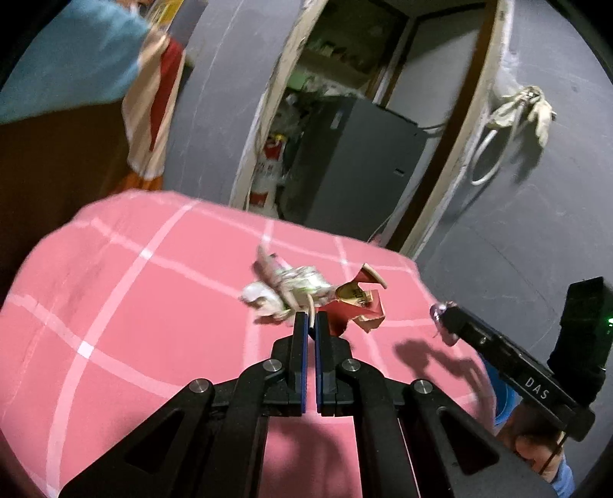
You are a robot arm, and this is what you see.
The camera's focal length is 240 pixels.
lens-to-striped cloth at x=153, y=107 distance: 27.2 cm
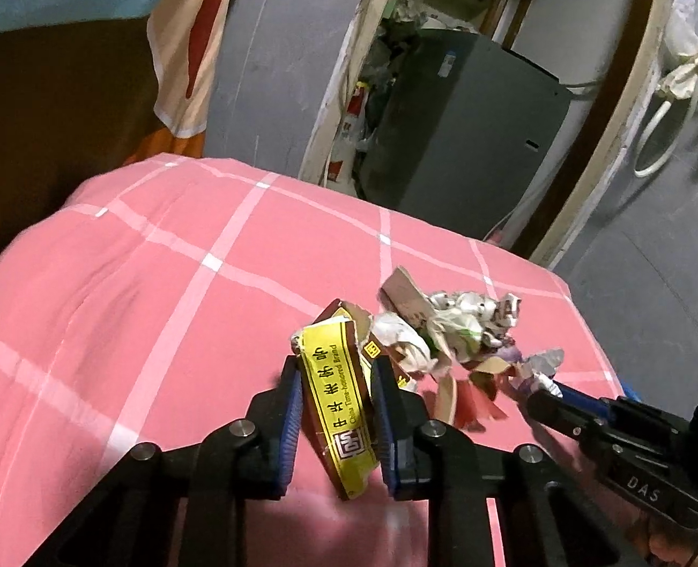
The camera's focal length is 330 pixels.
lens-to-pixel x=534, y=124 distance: 93.0 cm
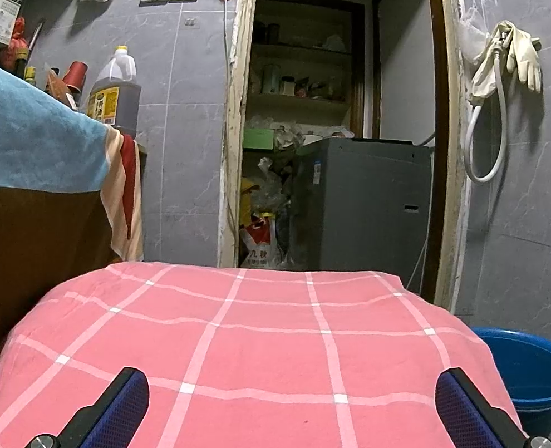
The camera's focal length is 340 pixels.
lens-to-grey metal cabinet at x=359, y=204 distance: 131.2 cm
